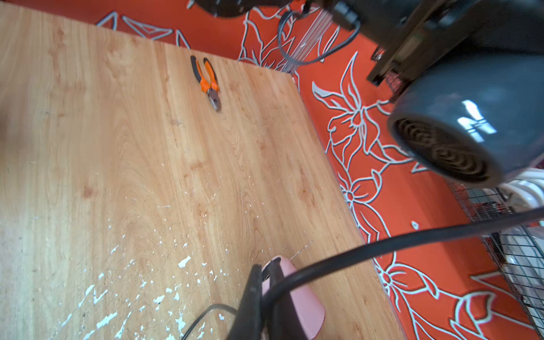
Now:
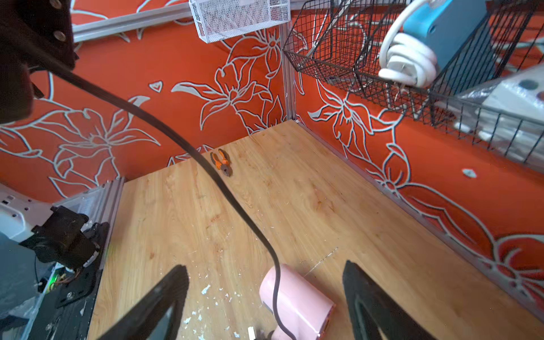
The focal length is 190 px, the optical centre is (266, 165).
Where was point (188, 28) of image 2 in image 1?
hidden
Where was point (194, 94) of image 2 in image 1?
hidden
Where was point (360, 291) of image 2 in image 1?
on the gripper
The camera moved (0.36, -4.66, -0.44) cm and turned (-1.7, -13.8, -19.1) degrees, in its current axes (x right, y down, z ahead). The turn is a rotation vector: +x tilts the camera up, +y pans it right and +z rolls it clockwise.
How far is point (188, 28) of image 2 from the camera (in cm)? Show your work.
Same point in image 1: hidden, so can't triangulate
Depth by eye ≈ 59.2 cm
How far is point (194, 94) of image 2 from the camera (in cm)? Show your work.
Same point in image 1: hidden, so can't triangulate
Depth by eye ≈ 69.3 cm
